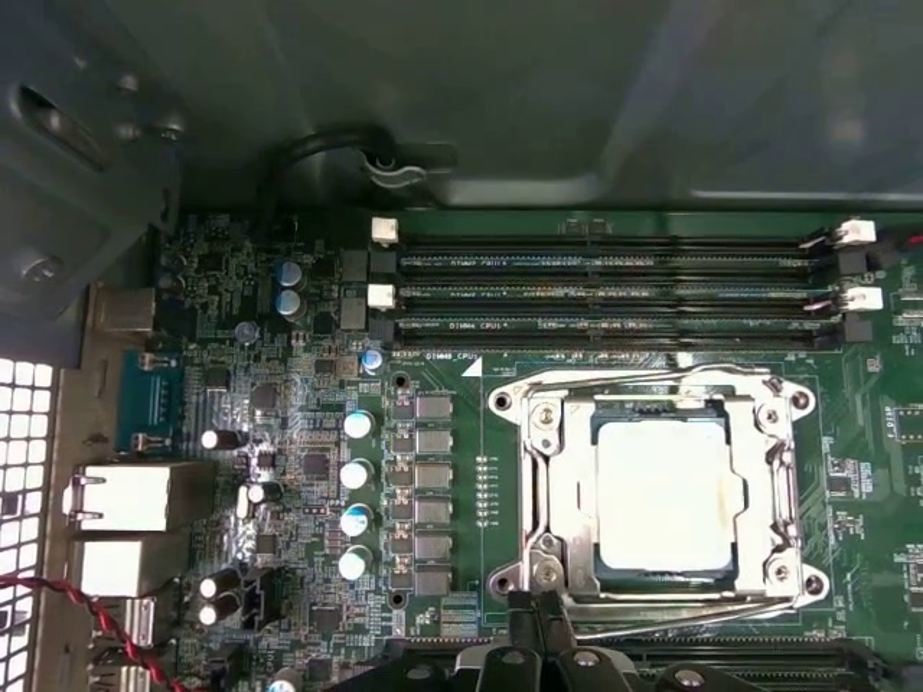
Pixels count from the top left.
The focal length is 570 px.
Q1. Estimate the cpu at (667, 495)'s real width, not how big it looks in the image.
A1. Probably around 4.4 cm.

